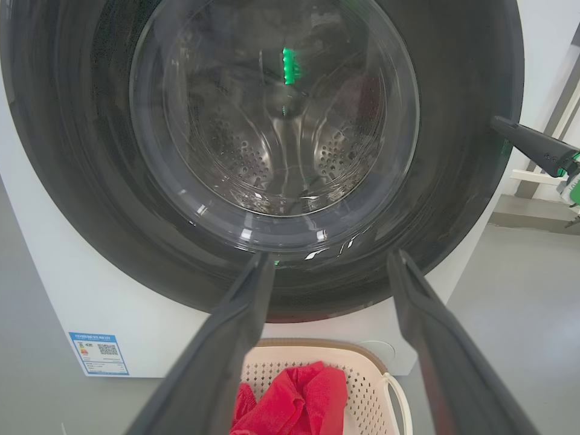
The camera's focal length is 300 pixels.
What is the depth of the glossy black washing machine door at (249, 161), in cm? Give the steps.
Actual size ≈ 46.5 cm
Edges: (30, 161), (507, 161)
Apparent size = 507 − 30 = 477 px
Distance from the camera = focal length × actual size ÷ apparent size = 300 × 46.5 ÷ 477 = 29.2 cm
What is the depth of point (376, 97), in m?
0.322
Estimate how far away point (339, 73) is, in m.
0.316
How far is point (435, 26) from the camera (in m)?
0.256
